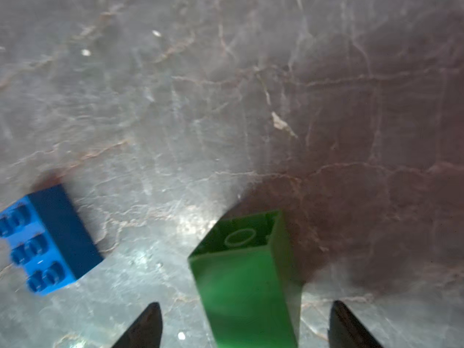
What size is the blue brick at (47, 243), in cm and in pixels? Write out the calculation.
Actual size: about 4.7 cm
Edges: (21, 198), (70, 283)
Size in the image = sqrt((70 - 21)^2 + (283 - 198)^2) = 98 px
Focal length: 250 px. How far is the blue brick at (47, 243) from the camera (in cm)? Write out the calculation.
Distance = focal length * actual size / size in the image = 250 * 4.7 / 98 = 12.0 cm
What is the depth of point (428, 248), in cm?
9.6
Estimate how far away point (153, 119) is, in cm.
11.5
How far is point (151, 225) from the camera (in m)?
0.13
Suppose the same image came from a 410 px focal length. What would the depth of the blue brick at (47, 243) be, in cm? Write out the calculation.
Distance = focal length * actual size / size in the image = 410 * 4.7 / 98 = 19.7 cm
